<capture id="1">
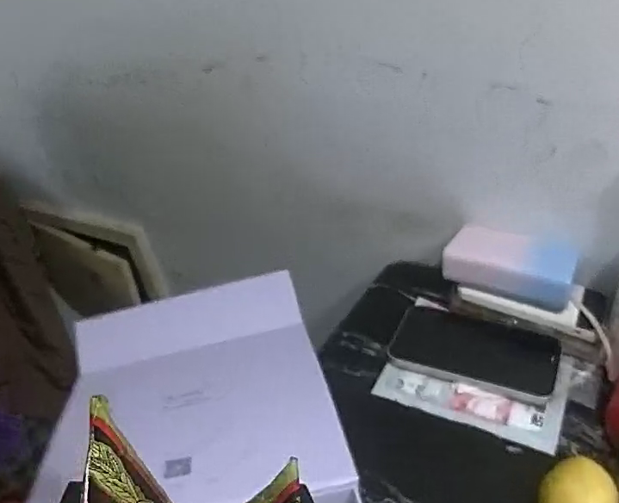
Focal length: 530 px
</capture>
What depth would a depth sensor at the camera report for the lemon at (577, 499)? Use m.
0.270 metres
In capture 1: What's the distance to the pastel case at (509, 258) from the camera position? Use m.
0.428 metres
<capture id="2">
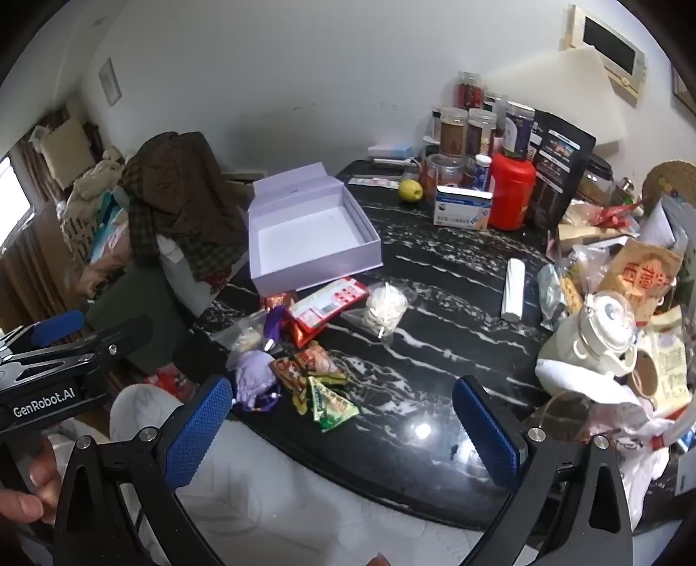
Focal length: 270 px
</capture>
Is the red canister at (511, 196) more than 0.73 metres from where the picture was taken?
no
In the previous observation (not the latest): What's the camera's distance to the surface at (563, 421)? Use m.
0.363 metres
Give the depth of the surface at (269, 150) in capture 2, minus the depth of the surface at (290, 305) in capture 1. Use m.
0.420 metres
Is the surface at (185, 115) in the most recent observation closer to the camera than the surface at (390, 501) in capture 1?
no
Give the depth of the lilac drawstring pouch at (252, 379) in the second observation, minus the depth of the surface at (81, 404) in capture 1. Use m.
-0.081 metres
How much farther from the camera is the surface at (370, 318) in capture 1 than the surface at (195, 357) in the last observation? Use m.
0.083 metres
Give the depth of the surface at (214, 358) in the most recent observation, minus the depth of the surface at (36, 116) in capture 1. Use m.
-0.394 metres
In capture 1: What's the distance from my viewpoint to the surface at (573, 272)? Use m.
0.402 metres
